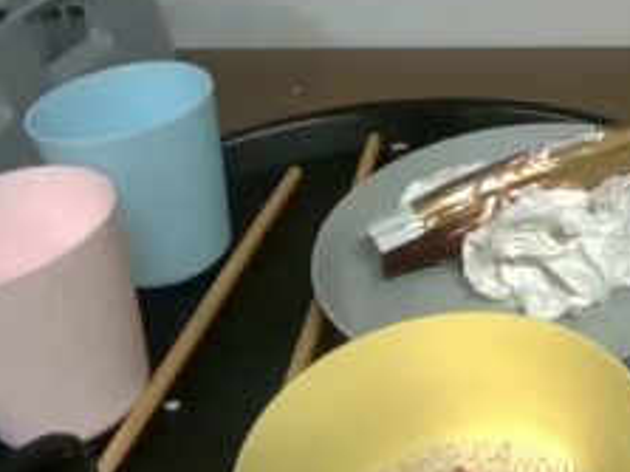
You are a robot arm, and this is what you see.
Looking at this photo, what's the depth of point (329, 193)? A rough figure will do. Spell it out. Forty-nine centimetres.
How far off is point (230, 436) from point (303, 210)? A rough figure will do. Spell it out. Fifteen centimetres.
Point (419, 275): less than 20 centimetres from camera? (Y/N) N.
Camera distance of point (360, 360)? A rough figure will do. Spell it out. Thirty-one centimetres.
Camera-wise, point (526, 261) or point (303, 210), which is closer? Point (526, 261).
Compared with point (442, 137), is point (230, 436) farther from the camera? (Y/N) N.
